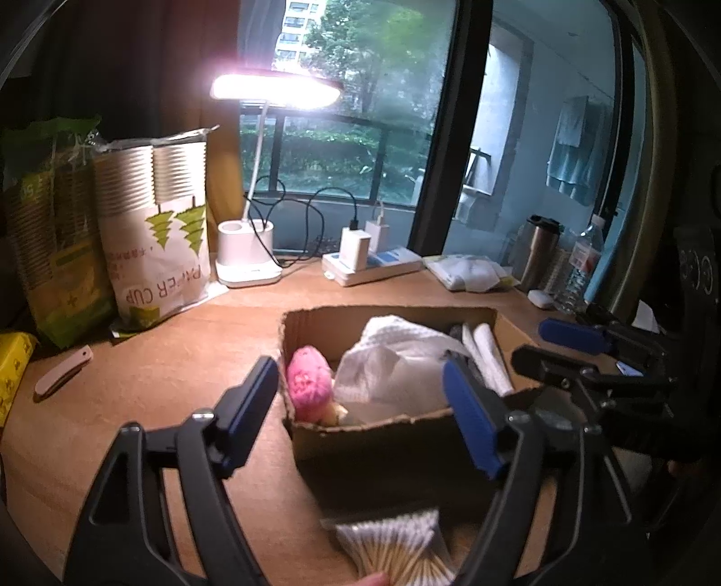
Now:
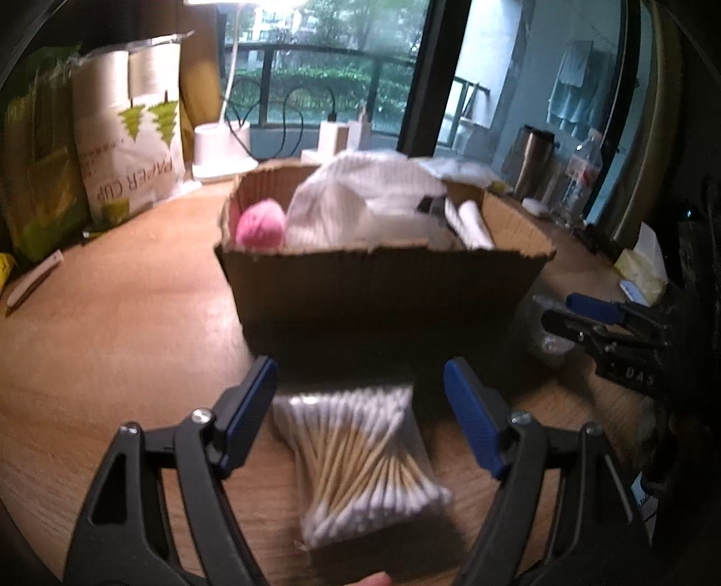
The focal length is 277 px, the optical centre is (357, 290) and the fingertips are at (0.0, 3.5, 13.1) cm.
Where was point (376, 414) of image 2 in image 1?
[414, 534]
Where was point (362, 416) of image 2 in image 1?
[405, 536]
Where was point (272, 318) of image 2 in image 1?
[323, 454]
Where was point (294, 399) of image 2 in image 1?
[353, 527]
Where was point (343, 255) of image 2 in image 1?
[390, 425]
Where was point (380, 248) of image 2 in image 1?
[420, 419]
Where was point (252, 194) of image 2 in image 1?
[293, 334]
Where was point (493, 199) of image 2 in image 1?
[504, 320]
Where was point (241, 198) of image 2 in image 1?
[286, 346]
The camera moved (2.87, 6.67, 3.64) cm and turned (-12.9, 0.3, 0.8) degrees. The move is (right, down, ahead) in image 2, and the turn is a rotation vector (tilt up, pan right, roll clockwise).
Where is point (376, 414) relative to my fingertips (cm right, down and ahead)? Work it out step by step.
Same point in image 1: (414, 534)
Lens distortion: too large to triangulate
Estimated depth ≈ 11.7 cm
Right of the camera ≈ 0.8 cm
Down from the camera ≈ 5.7 cm
Offset = (right, down, depth) - fingertips = (0.8, 5.7, 11.7) - (0.0, 3.5, 13.1) = (0.8, 2.2, -1.4) cm
Is that point where the fingertips would close? maybe
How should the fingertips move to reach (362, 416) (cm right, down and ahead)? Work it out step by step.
Same point in image 1: (405, 536)
Lens distortion: too large to triangulate
Estimated depth ≈ 11.6 cm
Right of the camera ≈ 0.2 cm
Down from the camera ≈ 5.7 cm
Offset = (right, down, depth) - fingertips = (0.2, 5.7, 11.6) - (0.0, 3.5, 13.1) = (0.2, 2.2, -1.5) cm
Is that point where the fingertips would close? maybe
